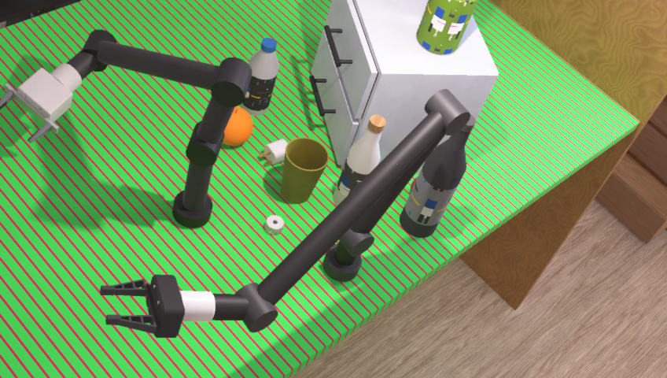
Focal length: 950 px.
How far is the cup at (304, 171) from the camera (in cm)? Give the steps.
True size ≈ 13.0 cm
Opposite edges: (301, 203), (309, 137)
Apparent size = √((309 - 301)² + (203 - 137)²) = 66 px
Distance = focal length · true size / apparent size = 950 · 13.0 / 66 = 187.1 cm
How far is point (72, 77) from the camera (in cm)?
173.7
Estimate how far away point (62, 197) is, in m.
1.746
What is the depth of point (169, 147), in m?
1.883
